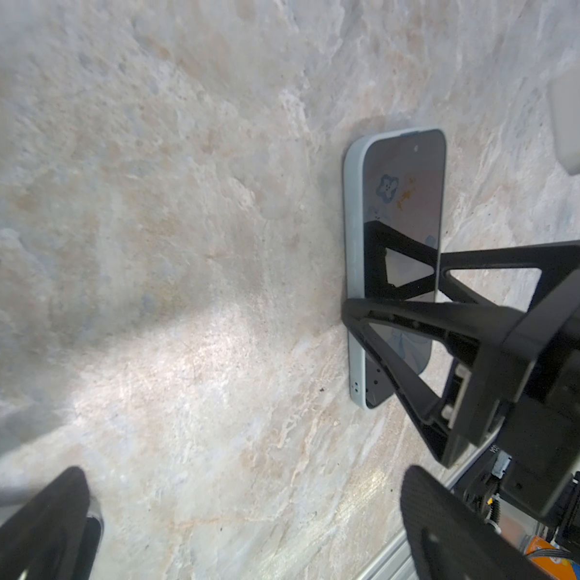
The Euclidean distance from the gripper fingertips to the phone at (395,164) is 15.6 centimeters.
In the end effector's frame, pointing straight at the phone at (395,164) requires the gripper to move up.
